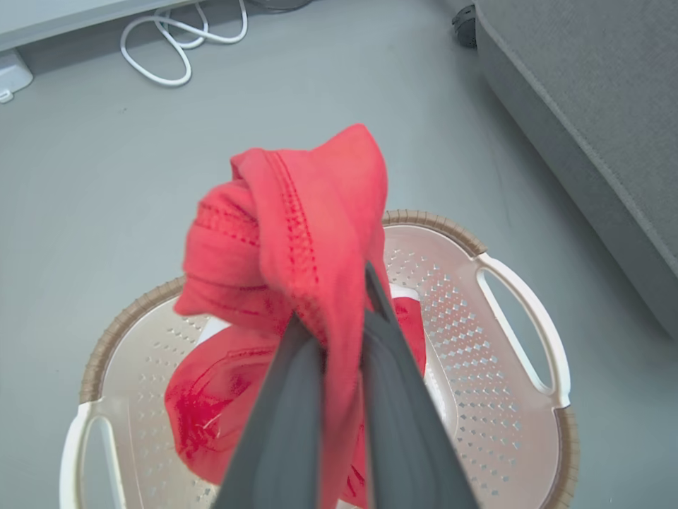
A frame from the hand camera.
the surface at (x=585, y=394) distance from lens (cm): 37
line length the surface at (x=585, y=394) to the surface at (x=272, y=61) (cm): 61
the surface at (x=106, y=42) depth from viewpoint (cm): 52
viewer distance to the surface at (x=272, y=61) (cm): 52
